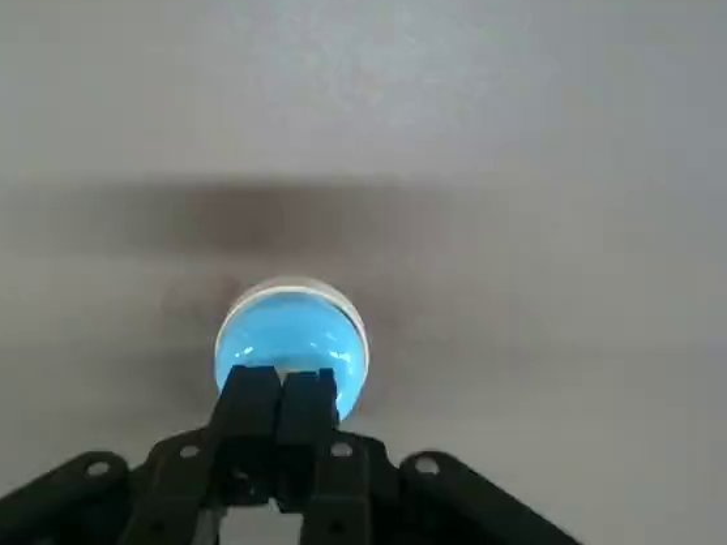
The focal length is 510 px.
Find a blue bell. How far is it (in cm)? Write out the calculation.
Location: (293, 334)
Endpoints: (222, 324), (369, 360)
Span in pixels = sqrt((369 - 222)^2 + (360 - 324)^2) = 151 px
Physical span: about 5.9 cm
Depth = focal length * physical span / span in pixels = 510 * 5.9 / 151 = 19.9 cm
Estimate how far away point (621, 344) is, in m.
0.21
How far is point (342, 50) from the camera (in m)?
0.19
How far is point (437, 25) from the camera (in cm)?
18.8
